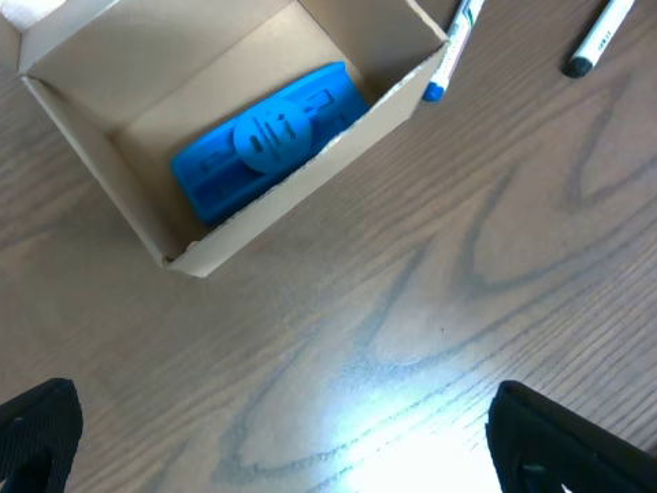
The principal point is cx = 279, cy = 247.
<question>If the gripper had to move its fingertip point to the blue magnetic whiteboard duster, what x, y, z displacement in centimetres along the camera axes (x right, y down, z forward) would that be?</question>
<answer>(-1.0, -10.3, 20.6)</answer>
